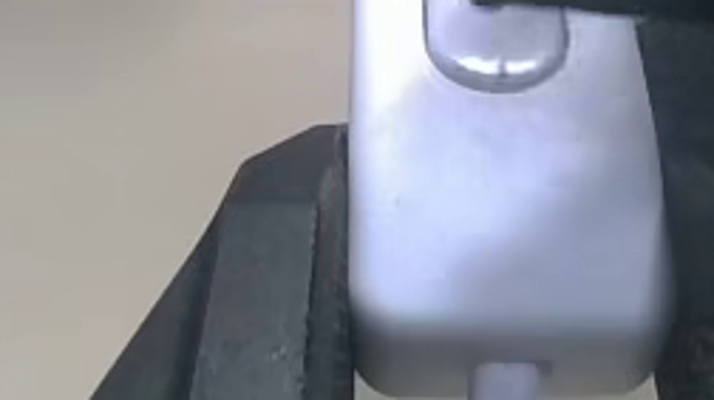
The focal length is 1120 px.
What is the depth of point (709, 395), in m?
0.074
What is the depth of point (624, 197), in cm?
8.3
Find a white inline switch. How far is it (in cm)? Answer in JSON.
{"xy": [502, 148], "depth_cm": 8.5}
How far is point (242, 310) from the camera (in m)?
0.070
